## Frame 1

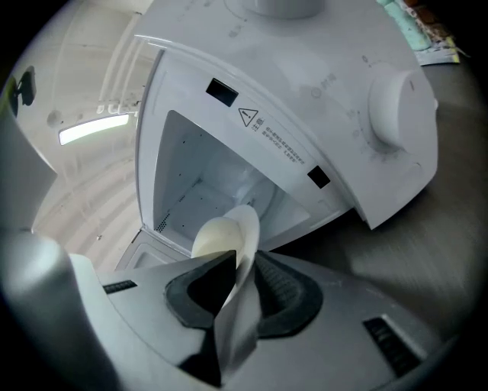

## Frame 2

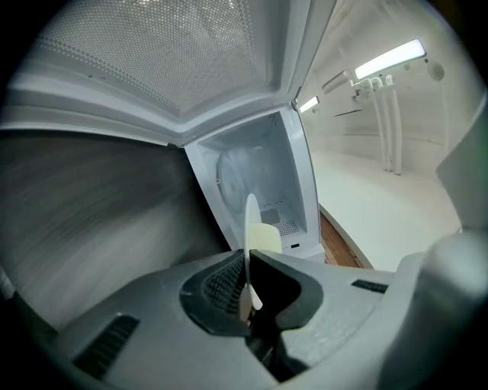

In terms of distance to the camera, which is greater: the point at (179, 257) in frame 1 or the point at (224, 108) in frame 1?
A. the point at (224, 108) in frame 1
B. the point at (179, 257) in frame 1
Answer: B. the point at (179, 257) in frame 1
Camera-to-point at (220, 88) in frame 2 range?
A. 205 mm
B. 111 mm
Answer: B. 111 mm
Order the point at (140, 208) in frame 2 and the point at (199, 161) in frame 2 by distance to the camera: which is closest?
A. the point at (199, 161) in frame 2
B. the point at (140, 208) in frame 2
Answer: B. the point at (140, 208) in frame 2
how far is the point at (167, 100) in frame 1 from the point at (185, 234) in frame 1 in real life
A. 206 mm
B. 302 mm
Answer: B. 302 mm
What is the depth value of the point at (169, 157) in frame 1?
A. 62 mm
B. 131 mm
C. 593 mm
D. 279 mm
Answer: B. 131 mm
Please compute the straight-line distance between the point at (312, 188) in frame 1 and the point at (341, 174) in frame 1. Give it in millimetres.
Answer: 29 mm
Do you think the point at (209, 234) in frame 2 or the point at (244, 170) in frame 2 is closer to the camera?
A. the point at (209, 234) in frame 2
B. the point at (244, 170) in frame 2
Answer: A. the point at (209, 234) in frame 2
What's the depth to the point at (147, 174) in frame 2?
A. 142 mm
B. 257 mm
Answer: A. 142 mm
